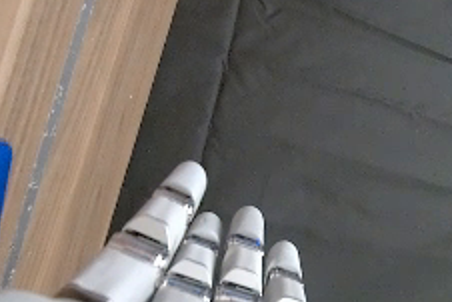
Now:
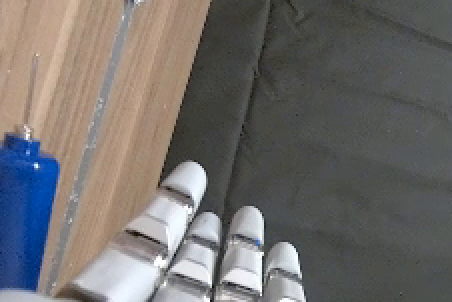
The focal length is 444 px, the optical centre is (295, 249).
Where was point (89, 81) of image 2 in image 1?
[48, 68]
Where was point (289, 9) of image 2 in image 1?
[258, 4]
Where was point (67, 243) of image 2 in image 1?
[26, 230]
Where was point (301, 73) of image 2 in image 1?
[269, 68]
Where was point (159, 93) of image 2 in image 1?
[124, 83]
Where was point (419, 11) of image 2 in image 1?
[385, 10]
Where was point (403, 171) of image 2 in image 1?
[369, 166]
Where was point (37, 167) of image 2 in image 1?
out of view
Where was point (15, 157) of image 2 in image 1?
out of view
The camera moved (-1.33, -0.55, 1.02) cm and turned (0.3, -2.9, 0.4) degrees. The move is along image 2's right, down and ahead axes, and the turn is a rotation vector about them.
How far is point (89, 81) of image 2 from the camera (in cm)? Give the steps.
In image 1: (48, 68)
Lens distortion: small, but non-square pixels can throw off triangulation
Estimated depth ≈ 29.3 cm
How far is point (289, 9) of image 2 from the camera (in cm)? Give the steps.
In image 1: (258, 4)
Lens distortion: small, but non-square pixels can throw off triangulation
Estimated depth ≈ 60.0 cm
